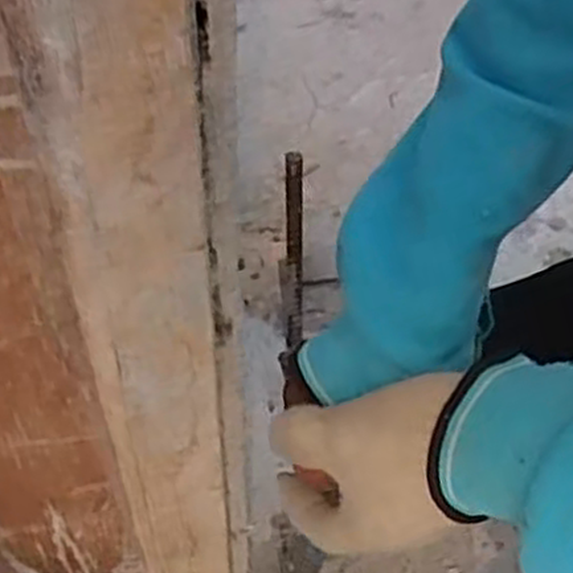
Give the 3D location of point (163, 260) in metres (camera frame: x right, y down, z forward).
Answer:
(-0.044, -0.008, 0.333)

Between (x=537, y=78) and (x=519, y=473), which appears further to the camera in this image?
(x=537, y=78)

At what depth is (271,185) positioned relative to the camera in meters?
1.028

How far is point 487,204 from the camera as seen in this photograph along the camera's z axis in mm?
388

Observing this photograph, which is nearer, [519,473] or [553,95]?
[519,473]

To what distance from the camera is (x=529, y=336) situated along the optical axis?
63.1 centimetres

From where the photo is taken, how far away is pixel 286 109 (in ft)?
3.681

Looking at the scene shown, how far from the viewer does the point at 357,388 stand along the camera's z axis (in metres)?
0.408

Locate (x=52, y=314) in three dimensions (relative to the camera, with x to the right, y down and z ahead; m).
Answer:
(-0.104, 0.014, 0.405)

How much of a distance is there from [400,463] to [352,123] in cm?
80.1

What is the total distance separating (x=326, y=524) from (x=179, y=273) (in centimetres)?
16.1

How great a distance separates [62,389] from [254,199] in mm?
592

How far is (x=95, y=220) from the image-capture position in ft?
1.032

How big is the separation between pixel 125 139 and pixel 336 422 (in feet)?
0.505

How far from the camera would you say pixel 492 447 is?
0.338m

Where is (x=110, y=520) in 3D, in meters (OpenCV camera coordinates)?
(-0.112, 0.149, 0.557)

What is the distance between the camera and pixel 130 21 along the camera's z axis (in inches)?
10.28

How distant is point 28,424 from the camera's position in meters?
0.468

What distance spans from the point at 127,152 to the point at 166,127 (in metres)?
0.016

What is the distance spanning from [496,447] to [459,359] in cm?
7.4
